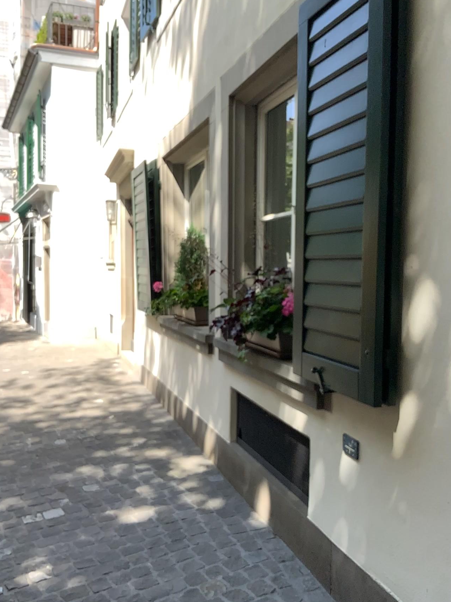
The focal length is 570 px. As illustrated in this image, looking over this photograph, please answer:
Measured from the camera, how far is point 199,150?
471 cm

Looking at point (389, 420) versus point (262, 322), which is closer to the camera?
point (389, 420)

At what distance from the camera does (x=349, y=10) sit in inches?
78.0

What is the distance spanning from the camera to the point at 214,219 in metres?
3.70

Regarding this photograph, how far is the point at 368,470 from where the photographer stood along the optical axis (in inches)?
83.0

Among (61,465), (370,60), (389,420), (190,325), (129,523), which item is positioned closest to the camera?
(370,60)

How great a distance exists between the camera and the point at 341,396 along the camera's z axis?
7.49 ft

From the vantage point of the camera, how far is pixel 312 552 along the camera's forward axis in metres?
2.51

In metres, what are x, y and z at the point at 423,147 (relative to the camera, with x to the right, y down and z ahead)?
(0.61, -0.47, 1.78)

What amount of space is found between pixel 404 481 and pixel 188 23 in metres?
3.84

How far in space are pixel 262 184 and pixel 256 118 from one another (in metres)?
0.41

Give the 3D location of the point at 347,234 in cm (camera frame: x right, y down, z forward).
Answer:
(43, -23, 204)

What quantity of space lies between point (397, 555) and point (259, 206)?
2218 millimetres

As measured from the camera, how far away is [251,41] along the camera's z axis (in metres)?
3.06

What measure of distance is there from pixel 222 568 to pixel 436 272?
5.52ft

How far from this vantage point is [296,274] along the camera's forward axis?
242 centimetres

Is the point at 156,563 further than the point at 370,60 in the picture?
Yes

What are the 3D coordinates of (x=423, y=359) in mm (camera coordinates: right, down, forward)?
(618, 183, 1793)

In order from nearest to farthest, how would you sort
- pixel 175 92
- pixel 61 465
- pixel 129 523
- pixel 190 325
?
pixel 129 523 → pixel 61 465 → pixel 190 325 → pixel 175 92

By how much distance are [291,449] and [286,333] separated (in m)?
0.56

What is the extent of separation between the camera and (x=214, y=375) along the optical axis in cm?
387

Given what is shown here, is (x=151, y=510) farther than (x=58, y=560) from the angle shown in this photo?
Yes

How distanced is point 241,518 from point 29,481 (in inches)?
58.3
